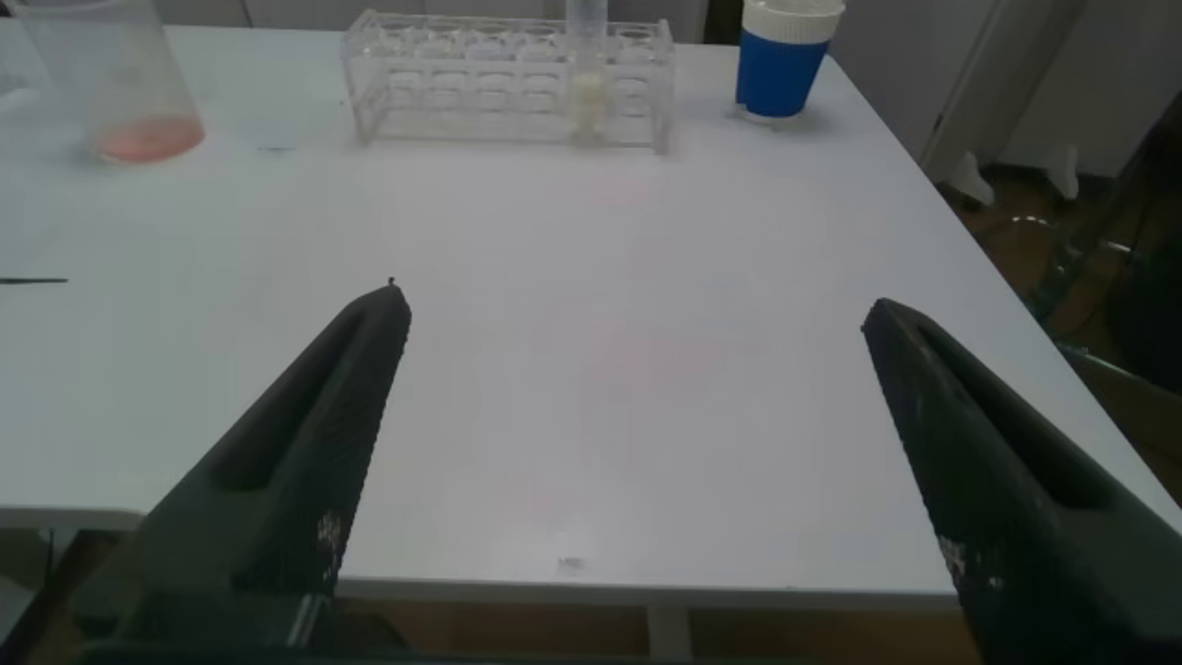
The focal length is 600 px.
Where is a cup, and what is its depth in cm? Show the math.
Pixel: (789, 26)
Endpoints: (741, 55), (820, 62)
Size in pixels = √((820 - 741)² + (62 - 55)²) = 79 px
True size ≈ 6.2 cm
Distance = focal length · true size / size in pixels = 600 · 6.2 / 79 = 47.1 cm
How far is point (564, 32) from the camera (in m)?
0.461
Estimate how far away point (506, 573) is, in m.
0.226
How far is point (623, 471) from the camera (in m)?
0.261
